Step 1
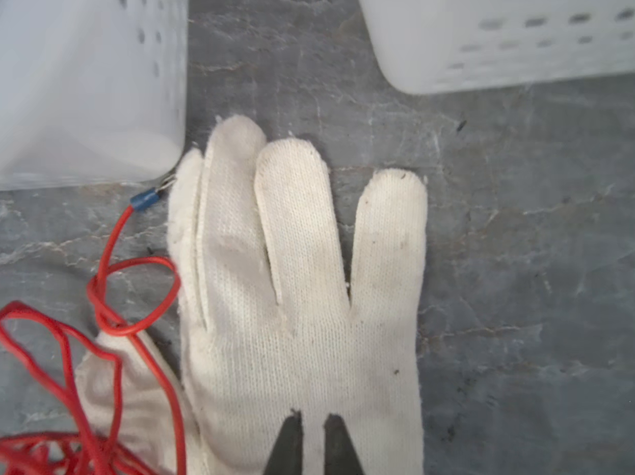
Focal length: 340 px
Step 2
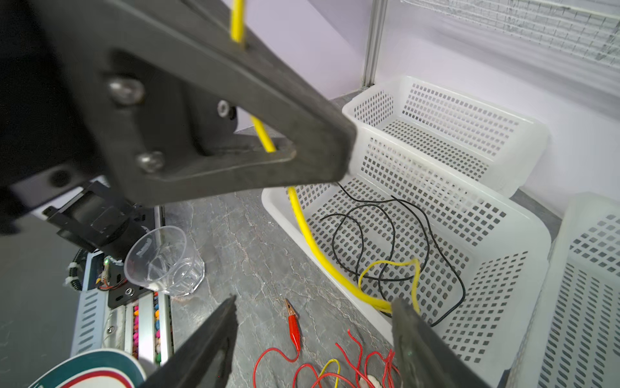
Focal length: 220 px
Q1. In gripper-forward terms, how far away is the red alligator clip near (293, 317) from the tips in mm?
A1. 150

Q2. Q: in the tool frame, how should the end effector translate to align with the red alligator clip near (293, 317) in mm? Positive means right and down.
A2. -28, +227

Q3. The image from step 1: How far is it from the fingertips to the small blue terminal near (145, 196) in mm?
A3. 111

